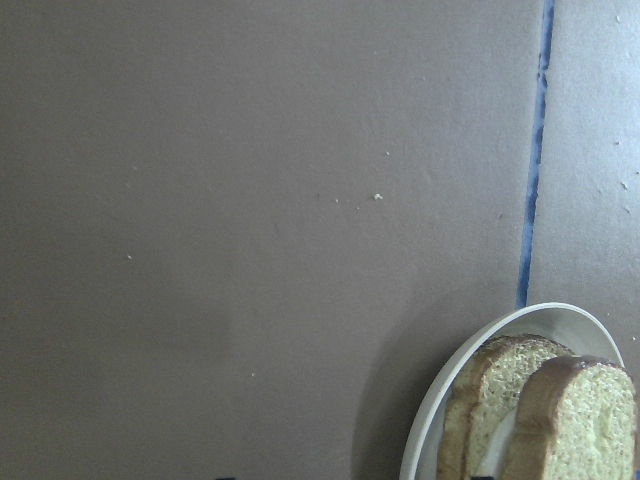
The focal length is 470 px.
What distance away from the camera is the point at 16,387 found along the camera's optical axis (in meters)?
0.172

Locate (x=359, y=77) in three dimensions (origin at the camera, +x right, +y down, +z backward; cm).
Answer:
(2.0, -8.5, -23.8)

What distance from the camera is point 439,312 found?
270 millimetres

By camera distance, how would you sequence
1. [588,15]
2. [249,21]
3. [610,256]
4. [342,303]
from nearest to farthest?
1. [249,21]
2. [342,303]
3. [588,15]
4. [610,256]

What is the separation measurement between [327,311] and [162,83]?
129 millimetres

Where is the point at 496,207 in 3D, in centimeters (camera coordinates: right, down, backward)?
(10.9, -2.2, -28.9)

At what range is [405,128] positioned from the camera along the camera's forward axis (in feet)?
0.832

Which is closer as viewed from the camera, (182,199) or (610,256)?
(182,199)

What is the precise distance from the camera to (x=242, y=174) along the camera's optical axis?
0.211 meters

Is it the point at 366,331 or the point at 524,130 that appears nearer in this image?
the point at 366,331

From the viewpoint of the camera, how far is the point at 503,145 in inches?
11.42

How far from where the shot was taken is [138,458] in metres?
0.194

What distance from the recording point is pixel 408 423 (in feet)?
0.860

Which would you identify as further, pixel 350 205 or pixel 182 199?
pixel 350 205

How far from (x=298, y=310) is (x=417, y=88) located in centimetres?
13.8

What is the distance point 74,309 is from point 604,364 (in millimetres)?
258

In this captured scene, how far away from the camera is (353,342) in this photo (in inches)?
9.54

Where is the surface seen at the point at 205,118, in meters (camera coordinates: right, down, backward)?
(-0.050, -0.054, -0.202)

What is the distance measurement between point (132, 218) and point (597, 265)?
321 millimetres

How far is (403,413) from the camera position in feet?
0.853

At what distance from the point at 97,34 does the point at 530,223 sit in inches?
10.47

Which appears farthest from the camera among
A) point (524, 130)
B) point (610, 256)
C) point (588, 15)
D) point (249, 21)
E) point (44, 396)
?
point (610, 256)

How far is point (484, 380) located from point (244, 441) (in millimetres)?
130
